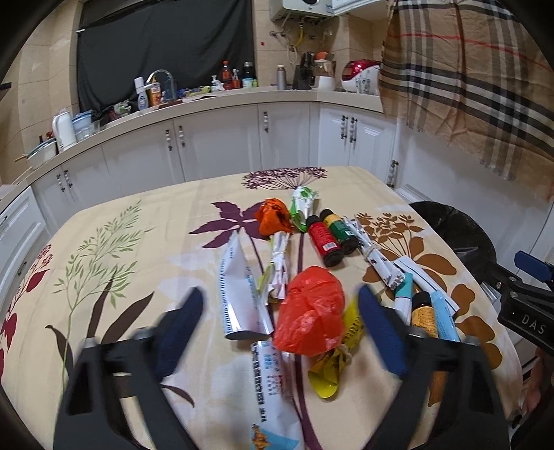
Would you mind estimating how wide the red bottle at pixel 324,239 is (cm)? 2.3 centimetres
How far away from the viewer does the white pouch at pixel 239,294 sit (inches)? 6.5 inches
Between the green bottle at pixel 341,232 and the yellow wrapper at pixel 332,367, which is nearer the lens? the yellow wrapper
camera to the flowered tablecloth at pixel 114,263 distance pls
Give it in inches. 8.9 inches
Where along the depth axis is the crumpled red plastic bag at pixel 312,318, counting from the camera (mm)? 103 millimetres
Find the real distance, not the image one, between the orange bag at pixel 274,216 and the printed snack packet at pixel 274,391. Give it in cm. 17.9 centimetres
